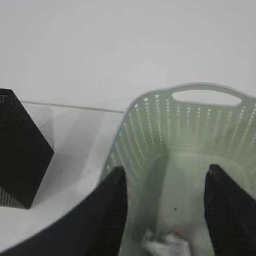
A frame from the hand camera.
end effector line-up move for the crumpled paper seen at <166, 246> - 0.3 cm to the right, then 14.0 cm down
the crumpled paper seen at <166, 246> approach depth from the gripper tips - 7.7 cm
